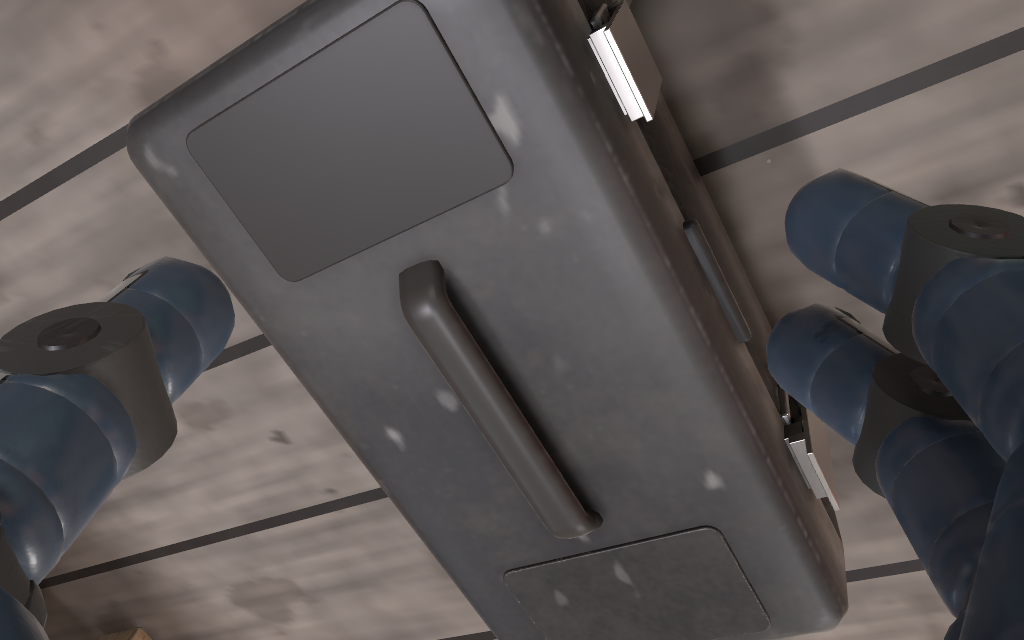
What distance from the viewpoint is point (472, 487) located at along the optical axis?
422 mm

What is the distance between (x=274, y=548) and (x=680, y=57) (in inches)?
23.13

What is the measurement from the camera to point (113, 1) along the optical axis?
0.517 m

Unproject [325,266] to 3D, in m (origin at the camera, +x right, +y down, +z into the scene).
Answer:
(-0.085, -0.024, 0.366)

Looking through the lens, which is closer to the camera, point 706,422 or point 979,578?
point 979,578

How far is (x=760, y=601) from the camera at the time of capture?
41.8 centimetres

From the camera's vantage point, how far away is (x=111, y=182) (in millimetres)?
592

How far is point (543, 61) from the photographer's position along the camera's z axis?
0.300 meters

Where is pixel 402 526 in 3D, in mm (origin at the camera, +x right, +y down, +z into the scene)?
(-98, 185, 720)

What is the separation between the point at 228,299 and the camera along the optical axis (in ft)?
0.417

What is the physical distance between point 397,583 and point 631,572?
39.6 cm

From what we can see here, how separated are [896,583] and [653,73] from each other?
0.480 m

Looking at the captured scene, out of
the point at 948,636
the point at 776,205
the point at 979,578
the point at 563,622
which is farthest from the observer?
the point at 776,205

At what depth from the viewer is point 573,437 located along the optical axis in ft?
1.277

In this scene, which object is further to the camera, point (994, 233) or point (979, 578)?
point (994, 233)

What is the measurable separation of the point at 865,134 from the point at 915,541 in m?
0.414

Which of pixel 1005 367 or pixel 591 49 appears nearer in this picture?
pixel 1005 367

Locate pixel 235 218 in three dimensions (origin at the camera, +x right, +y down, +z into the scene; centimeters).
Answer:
(-12.6, -4.6, 36.5)

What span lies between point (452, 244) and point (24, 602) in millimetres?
272

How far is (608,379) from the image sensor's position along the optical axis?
36.7 centimetres

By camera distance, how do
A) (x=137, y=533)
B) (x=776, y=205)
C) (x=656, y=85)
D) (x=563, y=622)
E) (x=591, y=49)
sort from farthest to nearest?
(x=137, y=533) > (x=776, y=205) > (x=563, y=622) > (x=656, y=85) > (x=591, y=49)

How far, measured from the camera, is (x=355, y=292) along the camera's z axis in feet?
1.221

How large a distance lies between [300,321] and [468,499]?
0.425ft
